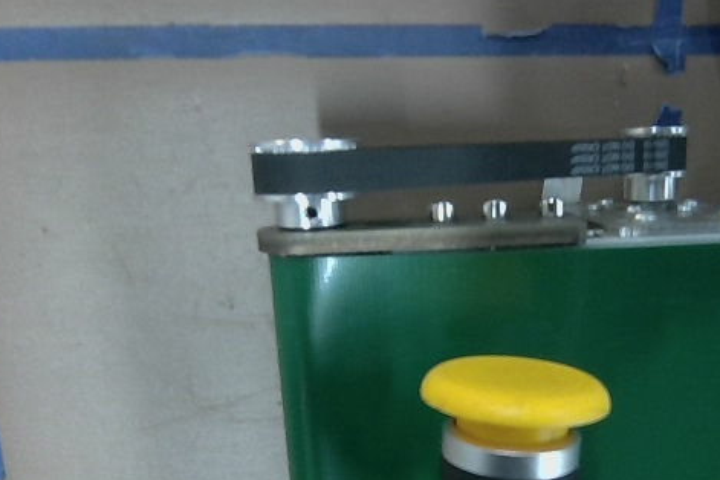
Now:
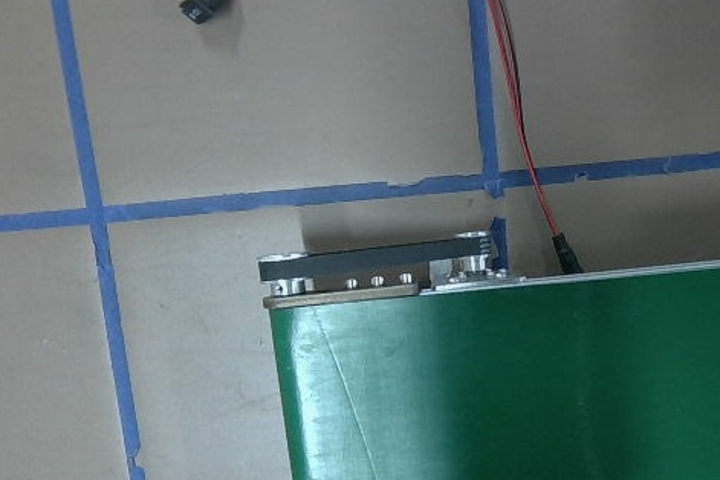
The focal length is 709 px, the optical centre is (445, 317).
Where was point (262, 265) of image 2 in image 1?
[261, 161]
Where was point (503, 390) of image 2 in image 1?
[718, 435]
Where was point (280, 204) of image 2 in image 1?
[280, 51]
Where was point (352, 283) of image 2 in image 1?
[444, 211]
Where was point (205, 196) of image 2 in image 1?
[133, 23]
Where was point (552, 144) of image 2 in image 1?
out of view
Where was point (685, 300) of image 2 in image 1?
out of view
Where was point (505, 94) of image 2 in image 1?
out of view
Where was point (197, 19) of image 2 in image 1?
out of view
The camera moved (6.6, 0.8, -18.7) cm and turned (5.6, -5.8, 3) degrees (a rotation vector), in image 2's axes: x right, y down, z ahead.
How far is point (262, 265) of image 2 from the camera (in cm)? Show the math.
Same point in image 1: (261, 161)
Lens distortion: small
Corrected for the turn = (261, 161) rotated by (-5.6, 5.8, -3) degrees = (332, 242)
Disparity in x = 332 - 262 = 70 px
Pixels from centre = 332 - 445 = -113 px
Depth = (focal length × move right - pixels from centre × move ahead) / disparity = (709 × 6.6 - (-113) × (-18.7)) / 70 = (4679.4 - 2113.1) / 70 = 2566.3 / 70 = 36.7 cm
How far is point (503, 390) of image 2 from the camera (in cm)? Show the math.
Same point in image 1: (718, 435)
Lens distortion: small
Corrected for the turn = (718, 435) rotated by (-5.6, 5.8, -3) degrees = (819, 497)
Disparity in x = 819 - 503 = 316 px
Pixels from centre = 819 - 445 = 374 px
Depth = (focal length × move right - pixels from centre × move ahead) / disparity = (709 × 6.6 - 374 × (-18.7)) / 316 = (4679.4 - (-6993.8)) / 316 = 11673.2 / 316 = 36.9 cm
